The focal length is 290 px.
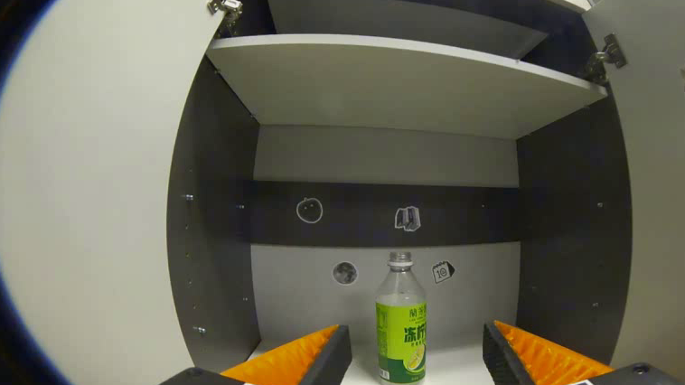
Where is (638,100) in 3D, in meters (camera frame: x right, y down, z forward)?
(0.325, -0.125, 0.181)

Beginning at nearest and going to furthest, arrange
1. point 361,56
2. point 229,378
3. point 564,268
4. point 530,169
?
point 229,378 → point 361,56 → point 564,268 → point 530,169

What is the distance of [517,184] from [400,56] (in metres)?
0.376

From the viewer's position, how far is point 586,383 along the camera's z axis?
0.048 metres

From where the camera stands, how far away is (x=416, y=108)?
1.331ft

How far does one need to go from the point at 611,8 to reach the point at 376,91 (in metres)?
0.374

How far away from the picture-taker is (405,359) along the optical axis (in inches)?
11.66

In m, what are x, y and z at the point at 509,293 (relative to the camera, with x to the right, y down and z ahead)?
(0.308, 0.227, 0.457)

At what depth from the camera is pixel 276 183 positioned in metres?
0.486

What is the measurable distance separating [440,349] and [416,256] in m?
0.200

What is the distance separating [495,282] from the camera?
1.505ft

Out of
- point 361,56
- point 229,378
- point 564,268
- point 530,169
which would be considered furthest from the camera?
point 530,169

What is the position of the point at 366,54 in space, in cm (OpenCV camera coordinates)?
(1.8, -16.6, 27.7)

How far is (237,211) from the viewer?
42.2 cm

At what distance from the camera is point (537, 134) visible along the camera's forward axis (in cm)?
42.2

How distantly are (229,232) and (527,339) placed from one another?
38.2 cm

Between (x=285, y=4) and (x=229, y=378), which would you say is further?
(x=285, y=4)

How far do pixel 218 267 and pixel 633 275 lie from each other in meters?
0.506

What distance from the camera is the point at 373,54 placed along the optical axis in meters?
0.275

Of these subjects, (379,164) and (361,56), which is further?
(379,164)

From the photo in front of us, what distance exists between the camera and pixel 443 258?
0.463m

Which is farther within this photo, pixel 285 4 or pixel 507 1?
pixel 285 4

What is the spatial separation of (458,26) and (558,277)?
51.2 cm
